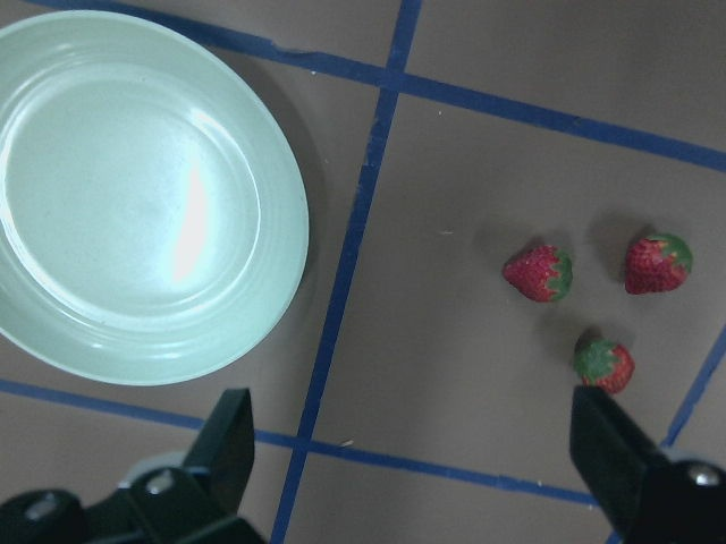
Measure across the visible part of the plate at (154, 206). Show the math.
True size ~ 19.2 cm
Edge pixels: (154, 24), (154, 383)
Size in the image = 383 - 24 = 359 px
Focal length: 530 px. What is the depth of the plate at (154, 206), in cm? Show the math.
Depth = focal length * true size / size in the image = 530 * 19.2 / 359 = 28.3 cm
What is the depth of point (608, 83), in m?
0.27
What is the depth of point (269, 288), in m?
0.30
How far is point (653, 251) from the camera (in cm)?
28.7
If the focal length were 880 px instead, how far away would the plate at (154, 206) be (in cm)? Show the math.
Depth = focal length * true size / size in the image = 880 * 19.2 / 359 = 47.1 cm
